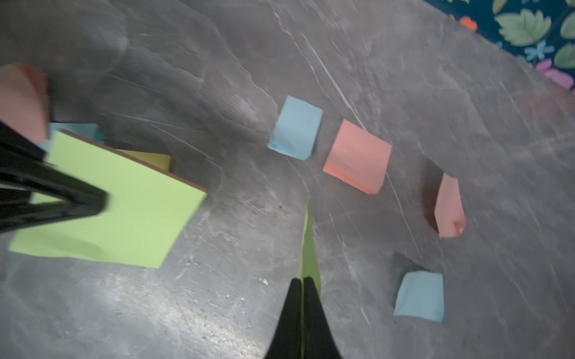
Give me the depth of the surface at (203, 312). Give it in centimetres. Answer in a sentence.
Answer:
Measured from the camera, the surface at (203, 312) is 21.0 centimetres away.
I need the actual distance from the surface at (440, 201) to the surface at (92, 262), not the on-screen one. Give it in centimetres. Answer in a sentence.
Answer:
The surface at (92, 262) lies at a distance from the surface at (440, 201) of about 40.1 centimetres.
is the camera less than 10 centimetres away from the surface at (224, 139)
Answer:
No
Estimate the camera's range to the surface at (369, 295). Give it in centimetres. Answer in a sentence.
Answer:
Along the camera's viewing axis, the surface at (369, 295) is 23.9 centimetres out.
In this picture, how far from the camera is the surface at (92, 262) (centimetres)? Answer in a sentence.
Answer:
Measured from the camera, the surface at (92, 262) is 20.4 centimetres away.
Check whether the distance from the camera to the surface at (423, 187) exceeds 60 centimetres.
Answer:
No
